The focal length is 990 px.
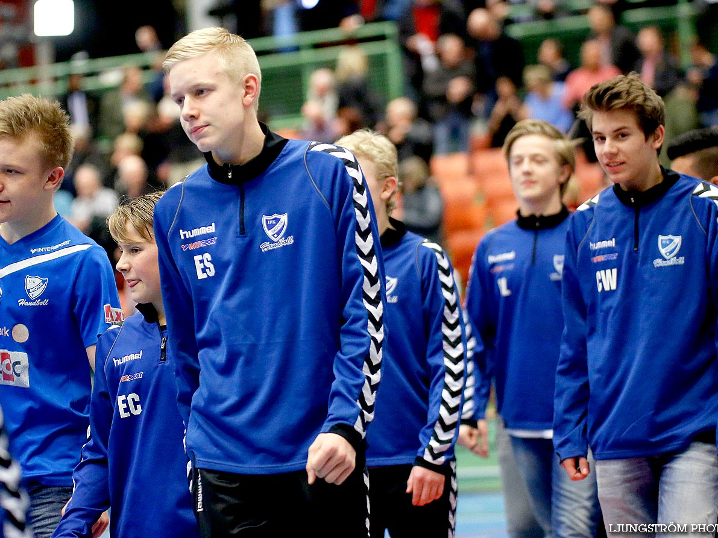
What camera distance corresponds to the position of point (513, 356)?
4.84 m

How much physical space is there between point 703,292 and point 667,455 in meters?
0.58

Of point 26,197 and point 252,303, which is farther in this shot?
point 26,197

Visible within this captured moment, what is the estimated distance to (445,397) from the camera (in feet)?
13.3

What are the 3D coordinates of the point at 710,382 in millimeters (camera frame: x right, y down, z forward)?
(1209, 392, 3423)

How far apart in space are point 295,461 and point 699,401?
4.94 feet

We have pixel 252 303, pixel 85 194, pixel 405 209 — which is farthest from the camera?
pixel 85 194

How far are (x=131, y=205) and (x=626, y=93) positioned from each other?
1.84 m

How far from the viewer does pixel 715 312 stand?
137 inches

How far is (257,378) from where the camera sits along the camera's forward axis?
2.80 m

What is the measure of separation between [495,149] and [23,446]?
9.12 m

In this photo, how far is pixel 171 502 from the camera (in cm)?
328

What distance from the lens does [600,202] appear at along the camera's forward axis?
376 centimetres

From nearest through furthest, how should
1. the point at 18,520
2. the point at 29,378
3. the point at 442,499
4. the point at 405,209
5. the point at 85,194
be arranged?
the point at 18,520
the point at 29,378
the point at 442,499
the point at 405,209
the point at 85,194

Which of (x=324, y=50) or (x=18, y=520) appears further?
(x=324, y=50)

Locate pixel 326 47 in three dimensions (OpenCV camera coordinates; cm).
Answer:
(-47, -319, 1423)

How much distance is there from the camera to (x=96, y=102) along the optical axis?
15.3 m

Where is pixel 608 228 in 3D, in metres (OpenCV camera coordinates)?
(0.92, -0.15, 3.67)

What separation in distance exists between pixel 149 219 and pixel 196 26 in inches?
564

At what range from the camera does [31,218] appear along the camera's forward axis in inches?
142

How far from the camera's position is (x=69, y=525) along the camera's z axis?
10.7 feet

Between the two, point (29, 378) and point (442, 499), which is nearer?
point (29, 378)

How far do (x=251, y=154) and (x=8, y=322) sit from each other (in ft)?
3.89
